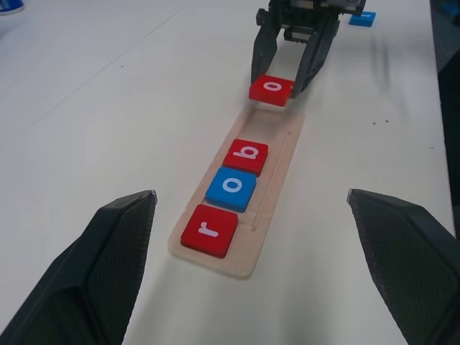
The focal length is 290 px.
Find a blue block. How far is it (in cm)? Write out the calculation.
Location: (231, 190)
Edge pixels: (211, 182), (251, 195)
Size in the image = sqrt((251 - 211)**2 + (195 - 182)**2) = 42 px
Physical size ~ 3.1 cm
Distance = focal length * physical size / size in the image = 290 * 3.1 / 42 = 21.4 cm
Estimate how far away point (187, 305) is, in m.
0.162
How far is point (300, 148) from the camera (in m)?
0.242
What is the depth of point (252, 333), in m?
0.151
